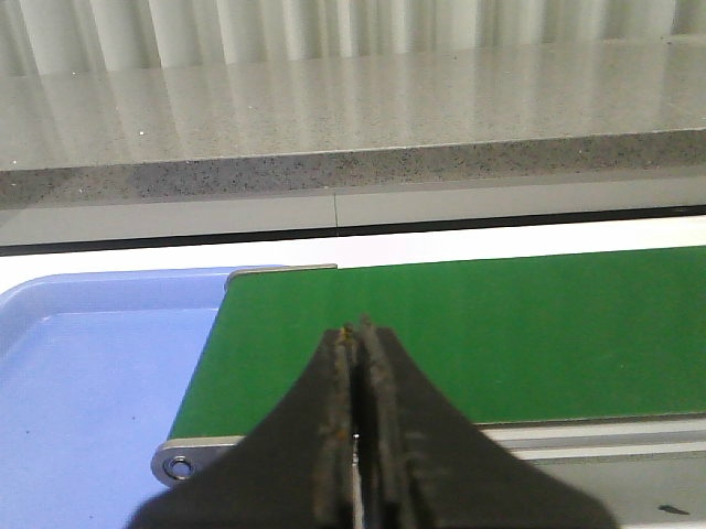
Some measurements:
Q1. What's the distance between the spot at pixel (160,171) and the spot at pixel (356,161)? Use cm. Round it.
A1. About 20 centimeters apart.

Q2. Please compute the straight-line distance between the spot at pixel (109,57) and the spot at pixel (354,364). Use cm. Round it.
A2. Around 108 centimeters, point to point.

Q3. What is the distance between the spot at pixel (286,418) and the spot at pixel (255,325), measured point to point? Use cm. Round it.
A3. ~26 centimeters

Q4. Which is more close to camera, the spot at pixel (255,325) or the spot at pixel (109,57)?
A4. The spot at pixel (255,325), I think.

Q5. Which sits in front relative to the camera, the spot at pixel (235,38) or the spot at pixel (160,171)?
A5. The spot at pixel (160,171).

Q6. Can you tell how far the spot at pixel (356,161) is from the camera? Use cm. Round it.
A6. 55 centimeters from the camera.

